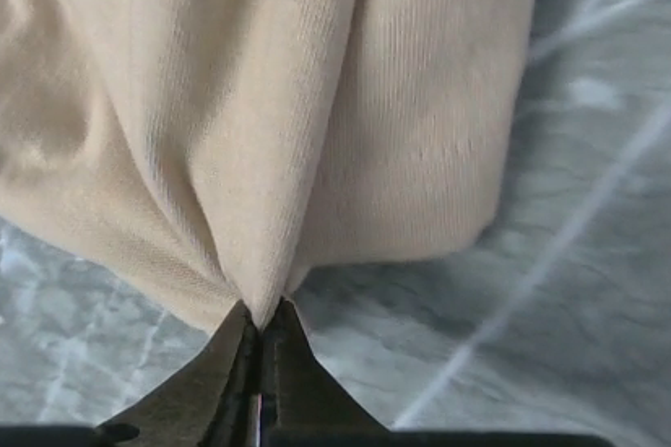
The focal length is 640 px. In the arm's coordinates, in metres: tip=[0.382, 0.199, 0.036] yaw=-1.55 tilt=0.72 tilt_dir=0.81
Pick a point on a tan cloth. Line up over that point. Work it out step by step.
Tan cloth: at (226, 69)
Where the gripper would land: (313, 277)
Error right in the image ≈ -0.007 m
Error up in the image ≈ 0.056 m
Image right, in the arm's axes = (cos(yaw), sin(yaw)) = (cos(-1.55), sin(-1.55)) = (0.021, -1.000)
Image up, in the arm's axes = (-sin(yaw), cos(yaw)) = (1.000, 0.021)
Move = error right * image right + error up * image up = -0.007 * (0.021, -1.000) + 0.056 * (1.000, 0.021) = (0.056, 0.008) m
Goal = tip + move = (0.382, 0.199) + (0.056, 0.008) = (0.438, 0.207) m
Distance to move = sqrt(0.056^2 + 0.008^2) = 0.057 m
Lined up before moving (within 0.02 m)? 0.057 >= 0.02, so no
